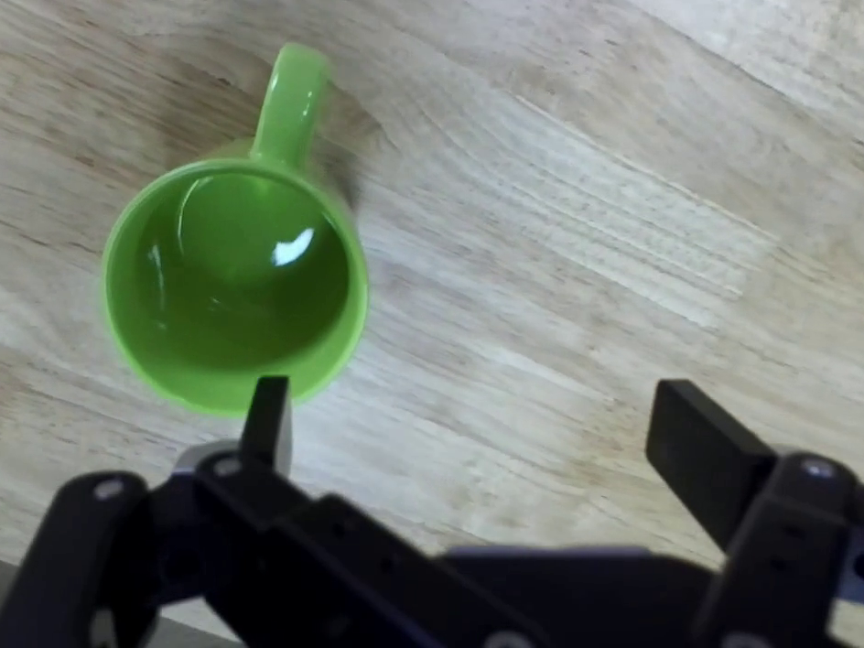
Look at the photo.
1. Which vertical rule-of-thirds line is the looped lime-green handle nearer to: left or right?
left
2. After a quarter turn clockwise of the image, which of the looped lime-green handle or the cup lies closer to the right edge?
the looped lime-green handle
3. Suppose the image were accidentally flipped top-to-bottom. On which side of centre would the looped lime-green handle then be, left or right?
left
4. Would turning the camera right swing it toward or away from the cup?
away from
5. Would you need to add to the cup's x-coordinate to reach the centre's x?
yes
